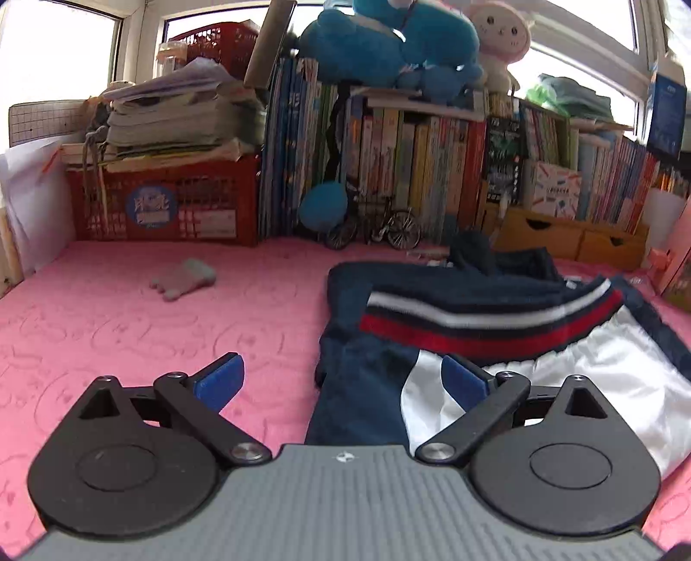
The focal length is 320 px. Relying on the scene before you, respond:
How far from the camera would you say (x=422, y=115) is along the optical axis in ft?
1.558

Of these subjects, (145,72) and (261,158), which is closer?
(261,158)

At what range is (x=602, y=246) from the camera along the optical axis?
51.6 cm

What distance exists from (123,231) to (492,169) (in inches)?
25.64

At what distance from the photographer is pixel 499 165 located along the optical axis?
0.507 meters

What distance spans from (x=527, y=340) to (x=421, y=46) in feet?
1.571

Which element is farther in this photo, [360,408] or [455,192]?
[455,192]

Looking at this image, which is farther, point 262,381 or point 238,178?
point 238,178

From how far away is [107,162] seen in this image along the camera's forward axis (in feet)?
1.160

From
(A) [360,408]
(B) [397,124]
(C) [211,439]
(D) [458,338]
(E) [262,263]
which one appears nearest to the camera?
(C) [211,439]

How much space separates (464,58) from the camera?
1.395 feet

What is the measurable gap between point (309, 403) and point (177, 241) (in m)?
0.386

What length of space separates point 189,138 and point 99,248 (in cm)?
25.0

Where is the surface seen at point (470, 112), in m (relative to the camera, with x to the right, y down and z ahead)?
(0.207, -0.274, 0.454)

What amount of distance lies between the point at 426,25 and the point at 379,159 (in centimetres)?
25.3

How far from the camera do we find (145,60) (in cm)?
51.6

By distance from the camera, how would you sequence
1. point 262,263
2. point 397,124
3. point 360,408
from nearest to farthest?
point 360,408
point 262,263
point 397,124

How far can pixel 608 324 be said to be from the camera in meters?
0.250

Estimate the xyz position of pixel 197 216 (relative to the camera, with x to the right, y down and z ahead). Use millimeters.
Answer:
(-228, -97, 458)

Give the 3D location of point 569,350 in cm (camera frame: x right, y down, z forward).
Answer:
(18.7, 5.9, 21.8)

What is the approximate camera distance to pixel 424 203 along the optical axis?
0.532 m

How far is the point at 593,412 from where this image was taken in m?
0.066

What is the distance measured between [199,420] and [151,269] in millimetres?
380
